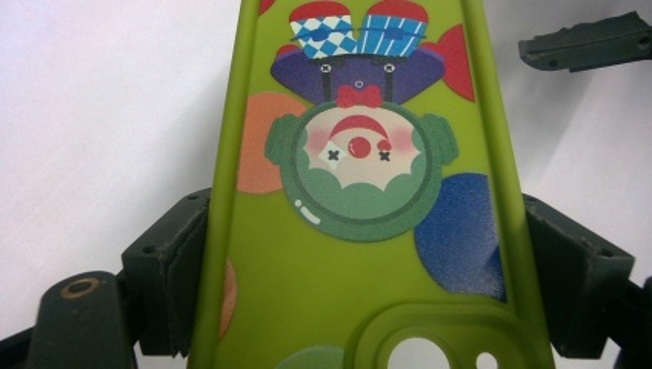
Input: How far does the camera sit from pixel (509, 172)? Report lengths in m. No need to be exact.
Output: 0.07 metres
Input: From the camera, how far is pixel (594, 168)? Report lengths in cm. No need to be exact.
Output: 17 centimetres
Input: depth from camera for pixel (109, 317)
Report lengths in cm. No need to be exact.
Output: 5 centimetres
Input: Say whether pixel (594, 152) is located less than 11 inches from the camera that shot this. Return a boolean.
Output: true
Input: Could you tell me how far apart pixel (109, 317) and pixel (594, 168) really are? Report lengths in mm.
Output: 213 millimetres
